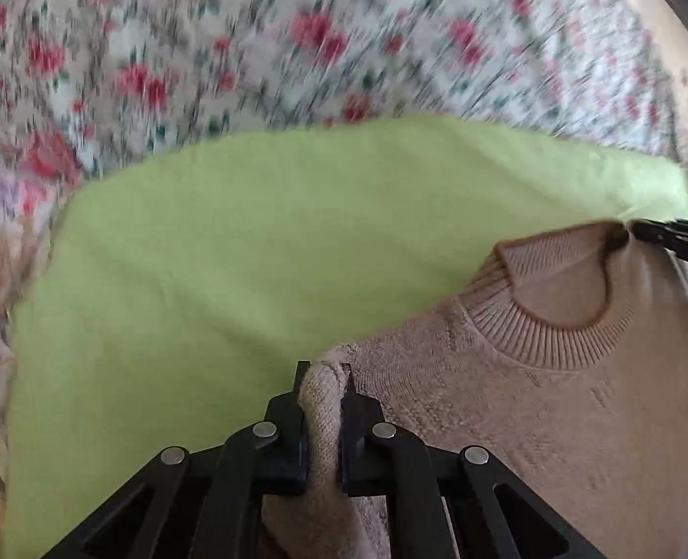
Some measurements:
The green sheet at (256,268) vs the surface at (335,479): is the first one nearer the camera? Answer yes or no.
No
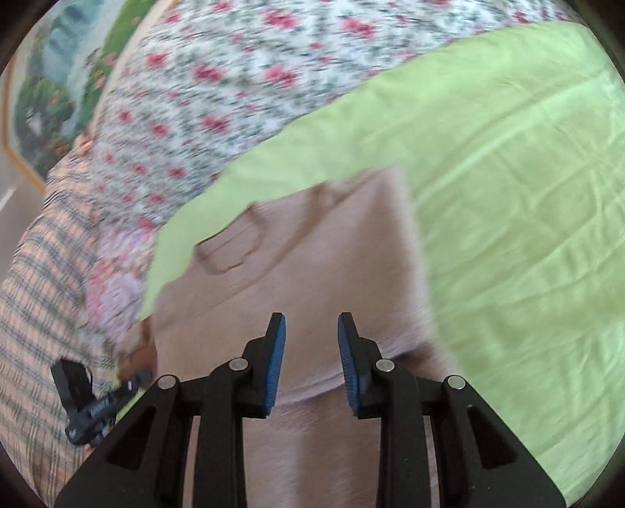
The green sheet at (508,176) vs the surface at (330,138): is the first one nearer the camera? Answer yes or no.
Yes
